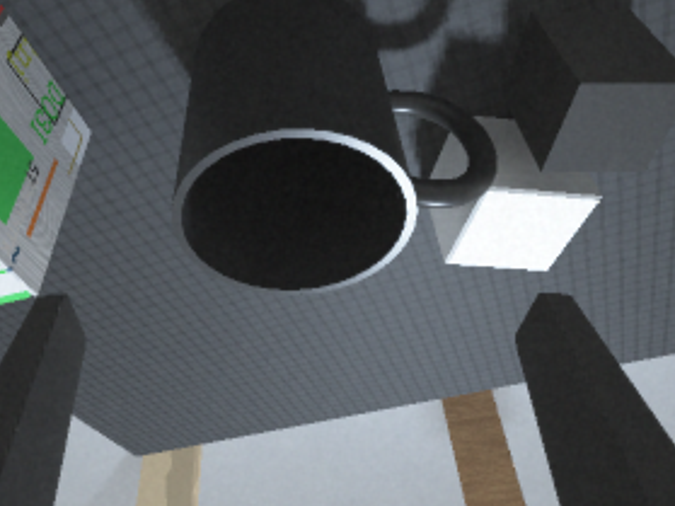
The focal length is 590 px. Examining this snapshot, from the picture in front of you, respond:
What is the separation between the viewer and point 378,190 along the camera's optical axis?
0.714 ft

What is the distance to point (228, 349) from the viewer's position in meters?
0.410

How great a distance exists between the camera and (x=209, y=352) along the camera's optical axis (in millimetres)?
411

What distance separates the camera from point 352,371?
447 millimetres

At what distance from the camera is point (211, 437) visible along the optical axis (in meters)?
0.520

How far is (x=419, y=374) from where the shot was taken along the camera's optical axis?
0.456 meters

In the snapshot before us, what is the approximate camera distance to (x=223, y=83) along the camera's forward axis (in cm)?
17.8

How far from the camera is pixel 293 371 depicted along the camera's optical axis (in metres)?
0.441

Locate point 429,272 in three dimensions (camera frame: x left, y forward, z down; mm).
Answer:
(-53, 359, 11)
